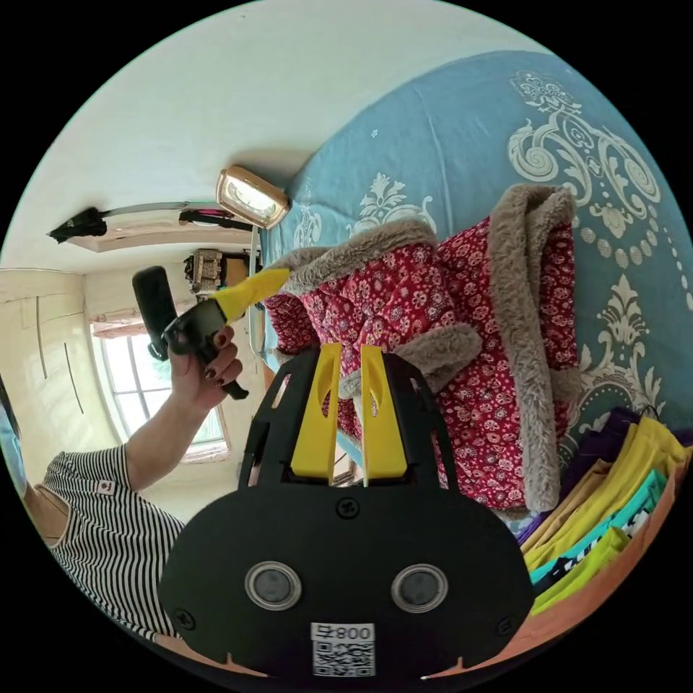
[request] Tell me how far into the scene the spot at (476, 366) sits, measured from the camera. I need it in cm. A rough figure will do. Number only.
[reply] 18
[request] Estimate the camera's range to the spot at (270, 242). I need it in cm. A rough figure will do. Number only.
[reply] 109
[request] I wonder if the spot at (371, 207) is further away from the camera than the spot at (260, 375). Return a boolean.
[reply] false
